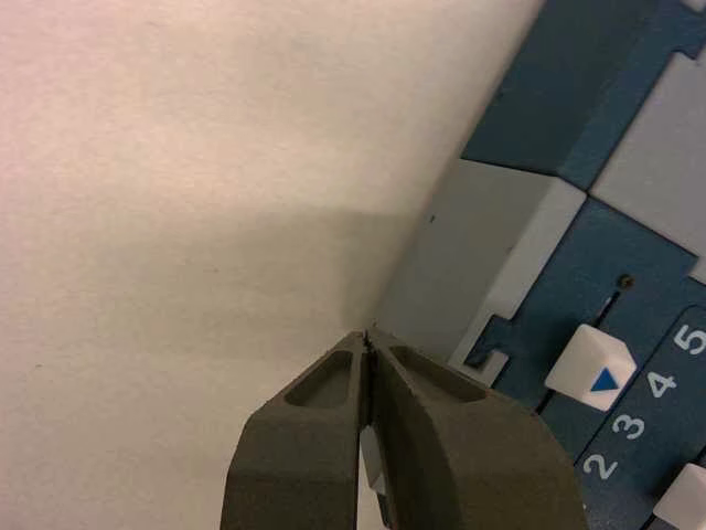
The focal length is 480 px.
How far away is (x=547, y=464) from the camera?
7.1 centimetres

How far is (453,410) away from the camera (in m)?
0.08

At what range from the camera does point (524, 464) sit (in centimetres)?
7.1

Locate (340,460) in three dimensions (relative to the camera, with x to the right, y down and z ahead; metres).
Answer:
(-0.002, 0.029, 0.071)

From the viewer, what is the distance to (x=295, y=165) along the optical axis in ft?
0.59

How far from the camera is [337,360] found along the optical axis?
0.11 metres

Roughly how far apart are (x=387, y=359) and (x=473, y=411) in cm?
3.2

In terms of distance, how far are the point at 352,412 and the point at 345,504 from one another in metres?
0.02

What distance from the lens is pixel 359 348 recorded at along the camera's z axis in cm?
12.2

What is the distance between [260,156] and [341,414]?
120 millimetres

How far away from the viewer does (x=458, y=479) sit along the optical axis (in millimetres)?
70

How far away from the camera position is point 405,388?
0.313 feet

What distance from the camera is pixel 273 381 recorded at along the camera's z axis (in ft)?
0.66

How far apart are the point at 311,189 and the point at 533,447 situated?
5.18 inches

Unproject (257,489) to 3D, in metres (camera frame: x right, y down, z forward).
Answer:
(-0.014, 0.033, 0.068)

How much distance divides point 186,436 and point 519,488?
170 mm

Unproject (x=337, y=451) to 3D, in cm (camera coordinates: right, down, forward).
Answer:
(-0.3, 2.8, 7.3)
